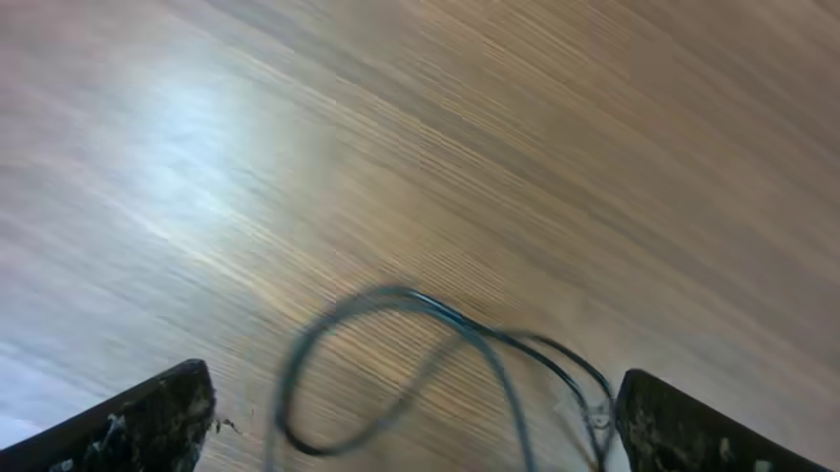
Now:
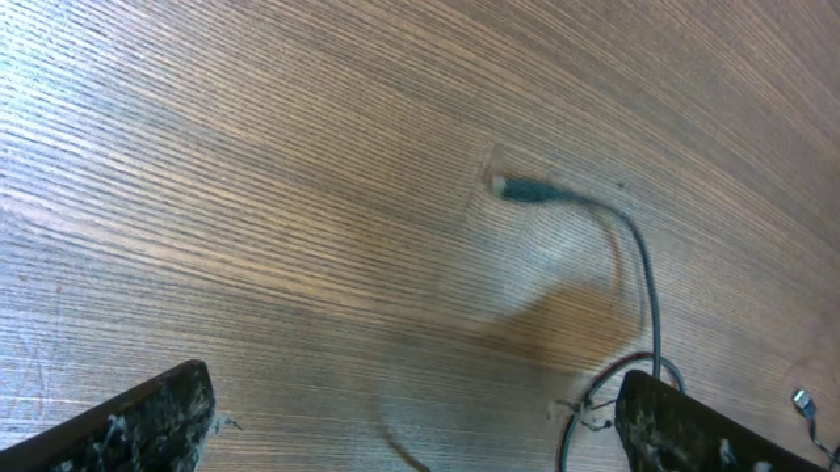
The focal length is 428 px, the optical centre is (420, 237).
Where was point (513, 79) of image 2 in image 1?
[600, 252]
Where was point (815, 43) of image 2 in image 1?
out of view
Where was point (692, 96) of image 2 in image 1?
[772, 285]
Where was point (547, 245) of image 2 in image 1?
hidden
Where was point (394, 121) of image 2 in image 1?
[503, 271]
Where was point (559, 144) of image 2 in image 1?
[639, 309]
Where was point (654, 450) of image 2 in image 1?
on the gripper
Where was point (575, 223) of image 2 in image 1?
hidden
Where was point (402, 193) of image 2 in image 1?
[502, 326]
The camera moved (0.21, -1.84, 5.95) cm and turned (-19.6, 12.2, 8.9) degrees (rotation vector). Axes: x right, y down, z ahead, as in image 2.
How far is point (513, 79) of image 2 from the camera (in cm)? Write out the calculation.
In image 1: (600, 252)
Lens distortion: small
Corrected for the turn = (600, 252) rotated by (19.6, -12.2, -8.9) degrees = (495, 84)
Parallax in x = 495 − 513 = -18 px
Pixels from centre = 495 − 420 = 75 px
Depth = (focal length × move right − pixels from centre × move ahead) ÷ parallax = (428 × 0.21 − 75 × 5.95) ÷ (-18) = (89.88 − 446.25) ÷ (-18) = -356.37 ÷ (-18) = 19.8 cm
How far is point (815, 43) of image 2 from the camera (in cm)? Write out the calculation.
In image 1: out of view, so can't triangulate
Depth by eye ≈ 29.0 cm
